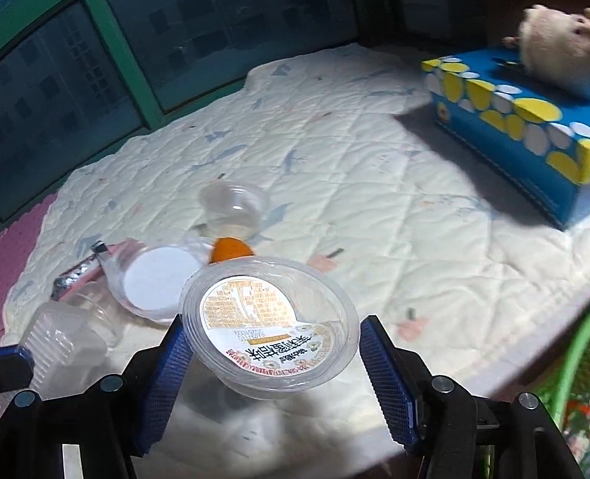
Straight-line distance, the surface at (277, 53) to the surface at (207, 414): seventy-seven centimetres.
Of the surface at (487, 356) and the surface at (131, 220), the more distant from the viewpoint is the surface at (131, 220).
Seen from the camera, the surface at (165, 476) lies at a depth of sixteen centimetres.
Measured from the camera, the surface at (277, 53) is sixty-nine centimetres away.
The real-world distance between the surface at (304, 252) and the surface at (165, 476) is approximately twenty-one centimetres.
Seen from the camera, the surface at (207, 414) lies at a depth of nineteen centimetres.
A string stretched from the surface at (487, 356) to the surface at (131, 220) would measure forty-four centimetres.
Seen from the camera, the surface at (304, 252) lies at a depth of twenty-seven centimetres.
